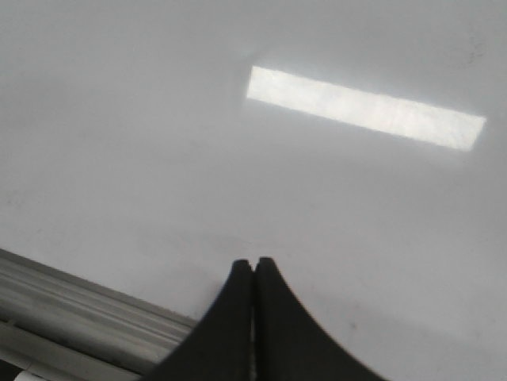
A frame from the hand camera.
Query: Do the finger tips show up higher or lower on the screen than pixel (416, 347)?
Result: higher
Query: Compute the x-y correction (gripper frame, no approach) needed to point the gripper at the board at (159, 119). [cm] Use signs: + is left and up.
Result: 4.1, 3.7
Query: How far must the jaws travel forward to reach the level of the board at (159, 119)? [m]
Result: 0.068
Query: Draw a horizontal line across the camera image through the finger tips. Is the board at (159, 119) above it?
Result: yes
